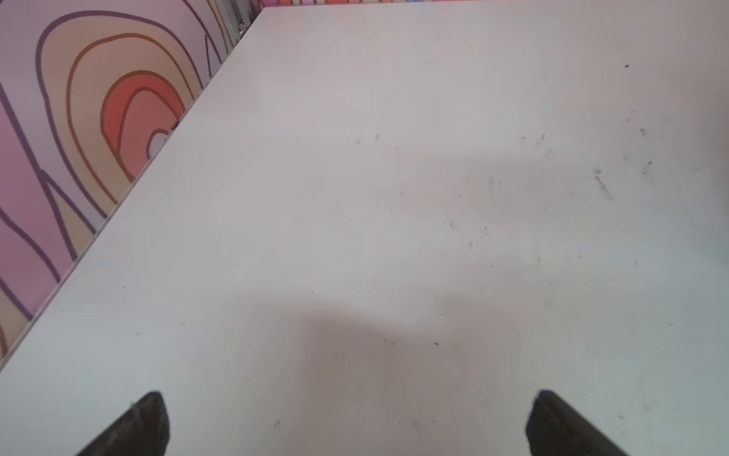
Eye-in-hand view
Work out how far pixel (717, 403) is from the camera's viewpoint. Tell me briefly. The range from the camera to pixel (717, 403) is 15.6 cm.
Tell me the distance from the viewpoint to pixel (86, 353). Tell me briefly. The depth of pixel (86, 353) is 19.8 cm.
If you stretched a string from pixel (248, 357) straight to pixel (472, 415), how long would it be? Use a full sentence. Measured point to point, pixel (248, 357) and pixel (472, 415) are 10.6 cm apart.
What distance is pixel (723, 385) from the camera at? Tell me briefly. The camera is separated from pixel (723, 385) by 15.9 cm.
What distance is pixel (103, 405) from the camera at? Tell me briefly. Looking through the camera, pixel (103, 405) is about 18.1 cm away.
Hey, which is nearer the camera, pixel (472, 415) or pixel (510, 159)? Use a full sentence. In this photo, of pixel (472, 415) and pixel (510, 159), the one closer to the camera is pixel (472, 415).
I'd like the distance from the camera to pixel (248, 357). Tell me briefly. Pixel (248, 357) sits 18.6 cm from the camera.
What is the true 3D distance from pixel (86, 353) to pixel (510, 159)? Tell me briefly. Between pixel (86, 353) and pixel (510, 159), the distance is 26.7 cm.
